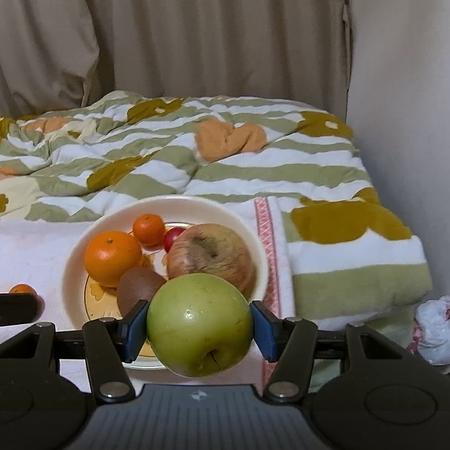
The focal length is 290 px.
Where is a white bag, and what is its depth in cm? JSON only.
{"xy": [435, 313], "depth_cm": 46.7}
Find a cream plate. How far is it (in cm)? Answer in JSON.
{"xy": [87, 300], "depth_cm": 27.2}
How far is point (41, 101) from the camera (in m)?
1.199
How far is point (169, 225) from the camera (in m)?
0.332
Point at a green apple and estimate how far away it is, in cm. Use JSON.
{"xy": [199, 318], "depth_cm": 11.1}
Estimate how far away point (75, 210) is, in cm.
70.6
